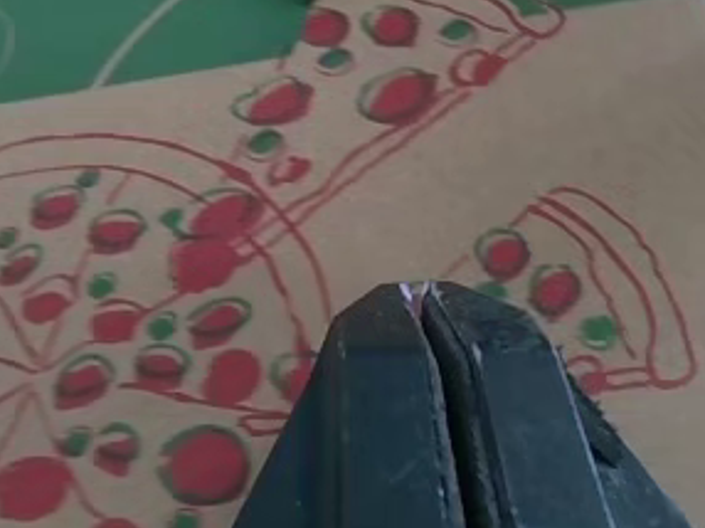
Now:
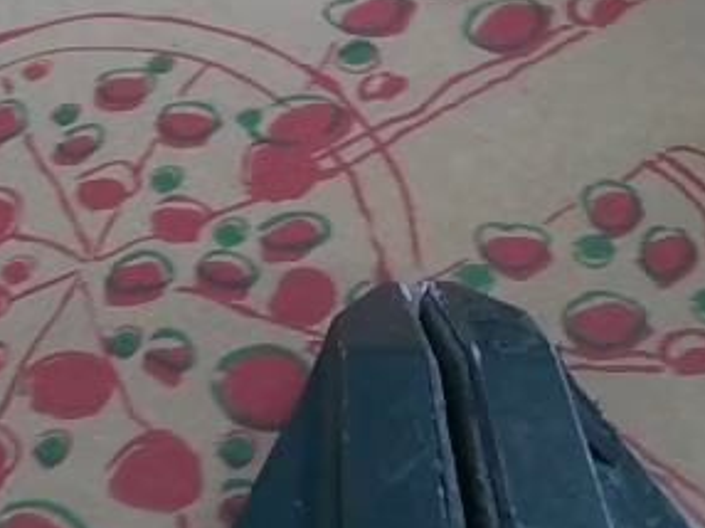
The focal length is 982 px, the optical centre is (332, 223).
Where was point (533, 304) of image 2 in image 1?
hidden
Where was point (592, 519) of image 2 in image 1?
on the gripper
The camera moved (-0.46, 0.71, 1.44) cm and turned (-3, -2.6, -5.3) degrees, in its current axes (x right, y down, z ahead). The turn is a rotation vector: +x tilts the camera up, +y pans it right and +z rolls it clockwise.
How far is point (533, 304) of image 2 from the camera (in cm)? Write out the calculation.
Match in image 1: hidden, so can't triangulate
Estimated depth ≈ 10.8 cm
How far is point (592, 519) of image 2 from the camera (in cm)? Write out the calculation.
Match in image 1: it moves with the camera, so can't triangulate
Estimated depth ≈ 6.2 cm
